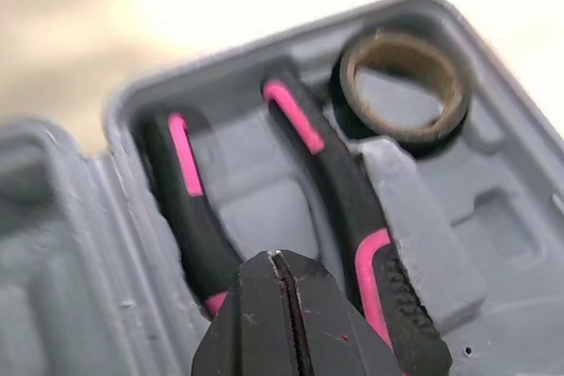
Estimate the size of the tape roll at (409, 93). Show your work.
Actual size ≈ 4.3 cm
Edges: (334, 74), (467, 108)
Size in pixels = √((467 - 334)² + (108 - 74)²) = 137 px
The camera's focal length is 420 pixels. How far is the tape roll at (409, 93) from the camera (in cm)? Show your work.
Depth = focal length × actual size / size in pixels = 420 × 4.3 / 137 = 13.2 cm
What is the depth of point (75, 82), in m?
0.144
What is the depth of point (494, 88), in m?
0.128
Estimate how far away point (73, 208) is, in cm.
10.8
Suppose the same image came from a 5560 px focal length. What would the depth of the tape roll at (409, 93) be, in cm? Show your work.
Depth = focal length × actual size / size in pixels = 5560 × 4.3 / 137 = 174.5 cm
